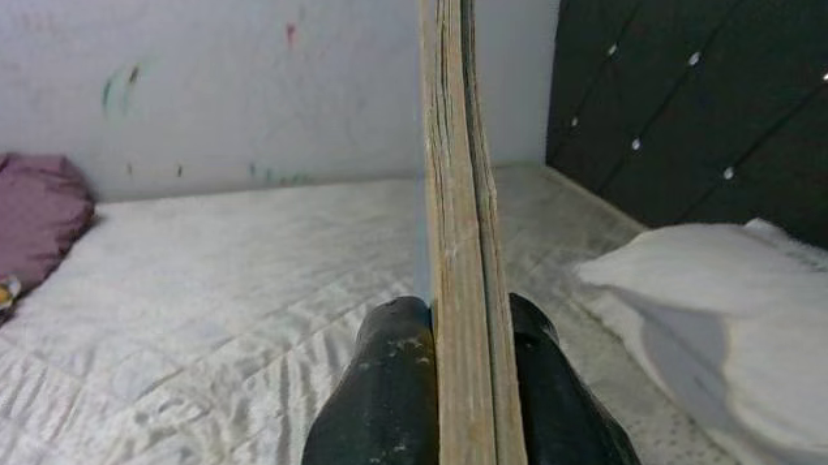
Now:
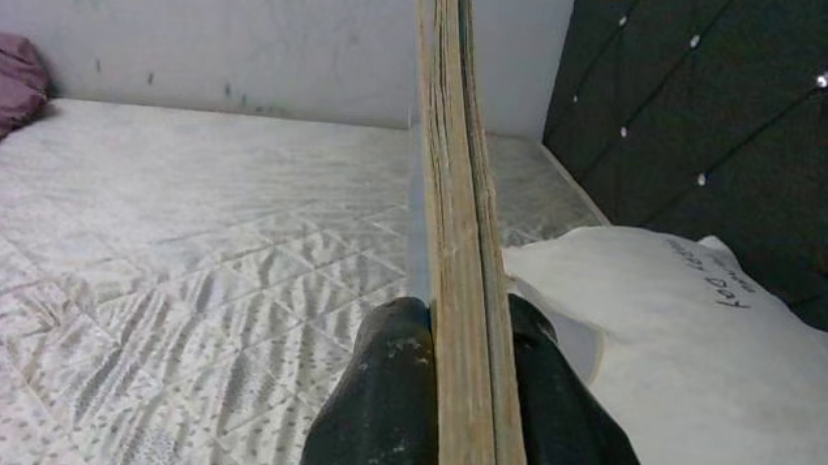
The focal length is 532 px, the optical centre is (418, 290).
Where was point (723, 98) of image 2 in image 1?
[735, 102]
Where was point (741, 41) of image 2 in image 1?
[741, 53]
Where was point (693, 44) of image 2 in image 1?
[692, 62]
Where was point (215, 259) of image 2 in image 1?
[322, 322]
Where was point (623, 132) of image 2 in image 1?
[636, 143]
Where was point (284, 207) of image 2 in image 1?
[356, 265]
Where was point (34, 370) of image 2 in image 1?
[222, 448]
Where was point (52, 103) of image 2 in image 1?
[97, 211]
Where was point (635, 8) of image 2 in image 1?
[624, 38]
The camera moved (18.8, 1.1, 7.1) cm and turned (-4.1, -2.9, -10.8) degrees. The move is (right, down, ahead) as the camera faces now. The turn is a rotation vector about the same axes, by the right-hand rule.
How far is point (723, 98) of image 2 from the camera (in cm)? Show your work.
Same point in image 1: (735, 102)
Lens distortion: small
Without the rotation = (735, 102) rotated by (4.1, 2.9, 10.8) degrees = (817, 121)
Disparity in x = 817 - 723 = 94 px
Pixels from centre = 817 - 418 = 399 px
Depth = (focal length * move right - pixels from centre * move ahead) / disparity = (532 * 18.8 - 399 * 7.1) / 94 = (10001.6 - 2832.9) / 94 = 7168.7 / 94 = 76.3 cm
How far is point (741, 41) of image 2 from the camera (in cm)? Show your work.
Same point in image 1: (741, 53)
Lens distortion: small
Without the rotation = (741, 53) rotated by (4.1, 2.9, 10.8) degrees = (836, 69)
Disparity in x = 836 - 741 = 95 px
Pixels from centre = 836 - 418 = 418 px
Depth = (focal length * move right - pixels from centre * move ahead) / disparity = (532 * 18.8 - 418 * 7.1) / 95 = (10001.6 - 2967.8) / 95 = 7033.8 / 95 = 74.0 cm
